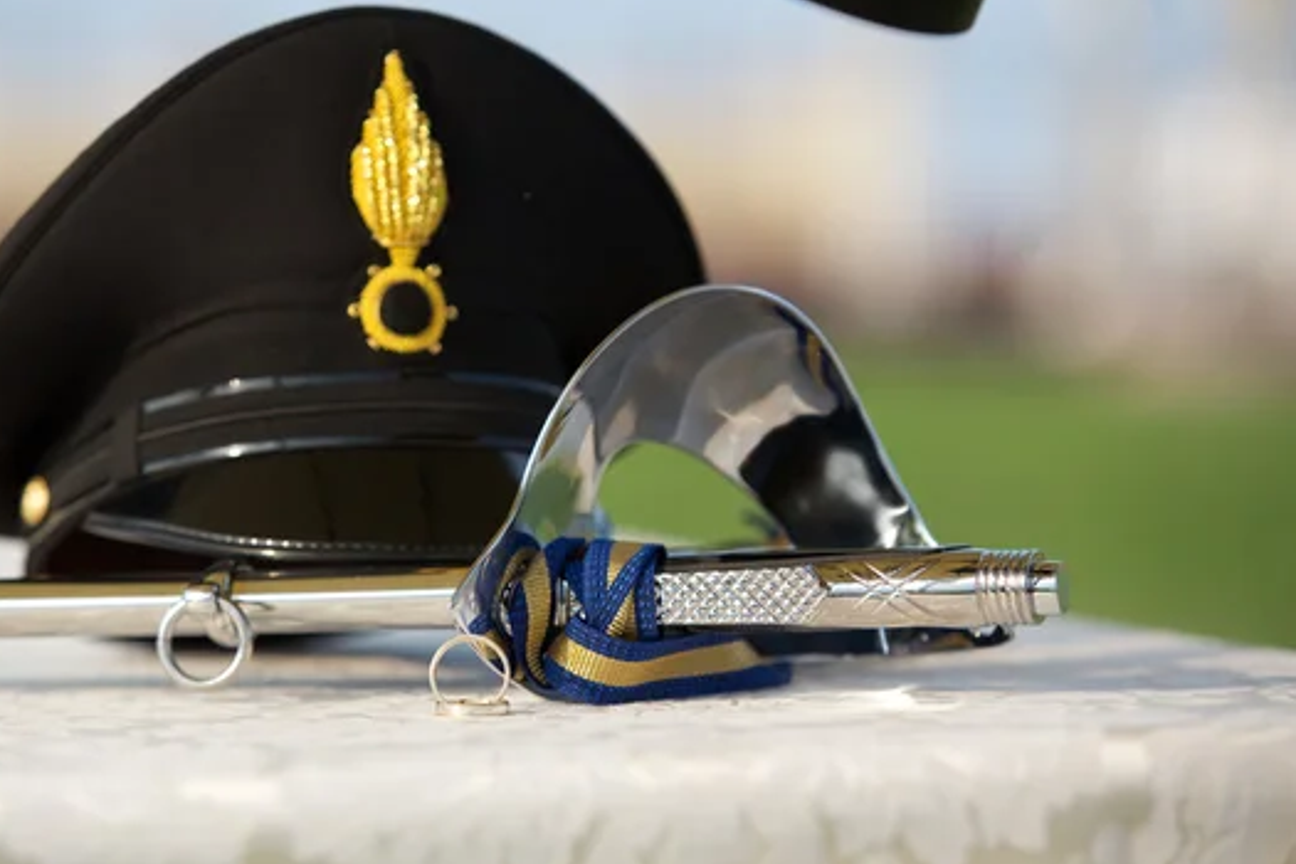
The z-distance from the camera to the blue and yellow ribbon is 72.7 cm.
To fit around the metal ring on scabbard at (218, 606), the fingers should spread 2.5 cm.
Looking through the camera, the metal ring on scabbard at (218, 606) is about 76.6 cm away.
